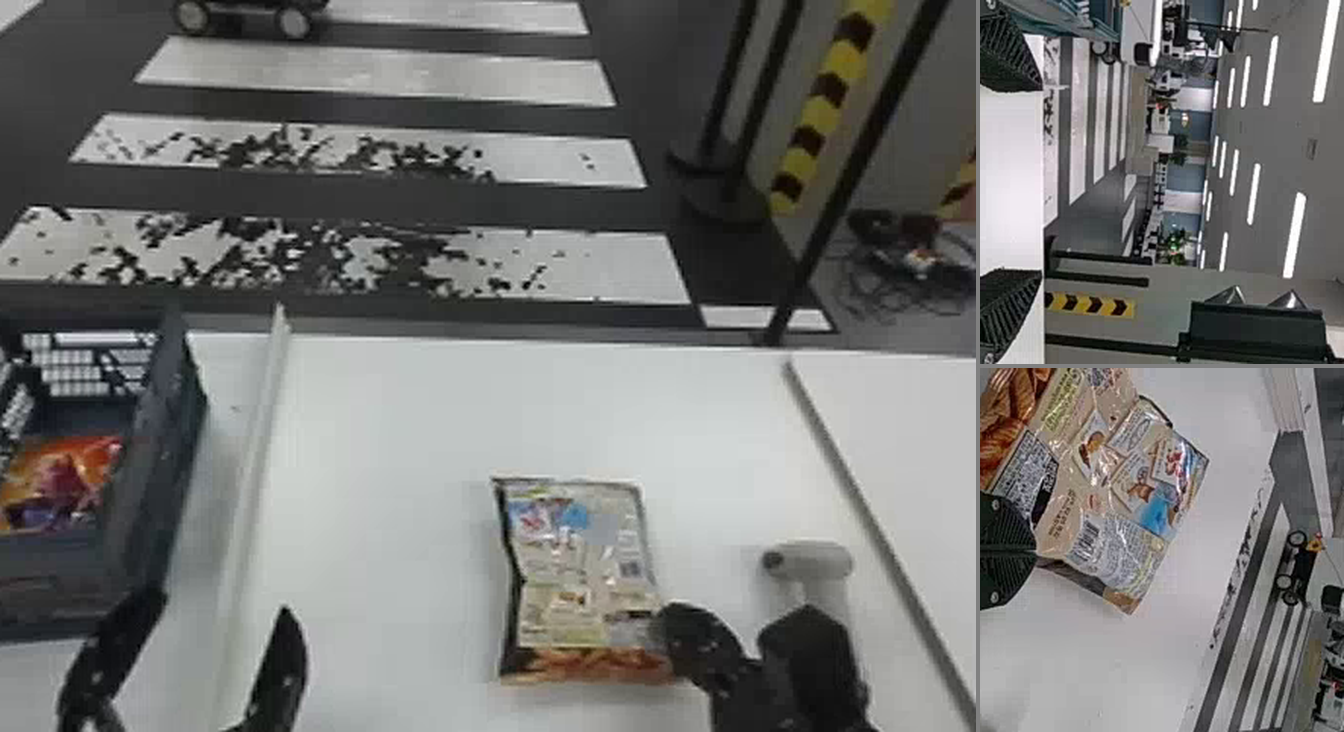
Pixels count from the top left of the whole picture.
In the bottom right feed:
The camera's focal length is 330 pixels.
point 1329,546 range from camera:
3.54m
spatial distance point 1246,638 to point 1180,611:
2.93m
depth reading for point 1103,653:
0.33m
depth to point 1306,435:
3.67m
